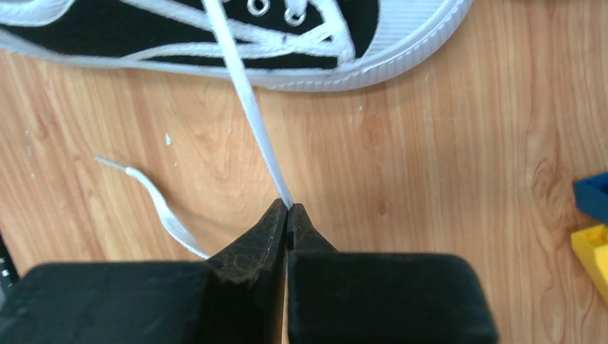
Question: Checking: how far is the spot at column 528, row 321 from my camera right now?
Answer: 20.5cm

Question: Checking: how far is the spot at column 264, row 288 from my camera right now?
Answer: 6.4cm

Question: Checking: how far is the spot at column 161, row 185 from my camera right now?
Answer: 19.9cm

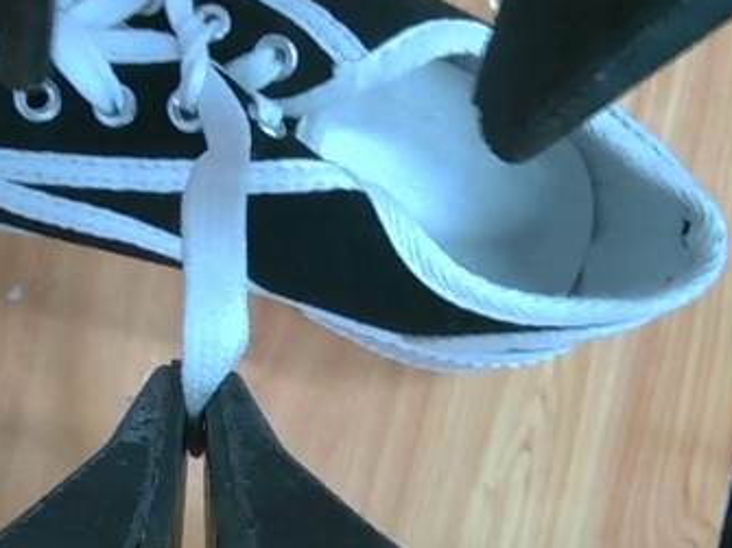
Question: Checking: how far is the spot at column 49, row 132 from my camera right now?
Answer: 17.3cm

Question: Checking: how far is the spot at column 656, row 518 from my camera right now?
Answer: 31.6cm

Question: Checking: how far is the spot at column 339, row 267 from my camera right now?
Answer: 18.7cm

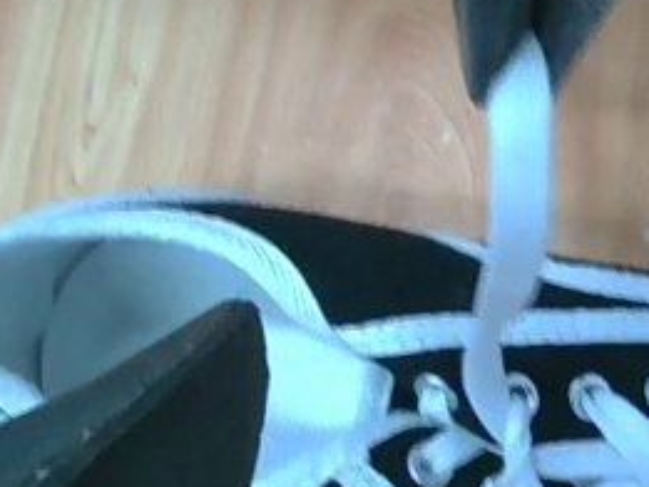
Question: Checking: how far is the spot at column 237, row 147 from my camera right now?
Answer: 29.6cm

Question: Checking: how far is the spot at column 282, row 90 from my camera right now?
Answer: 29.4cm

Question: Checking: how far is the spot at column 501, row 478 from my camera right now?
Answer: 19.7cm

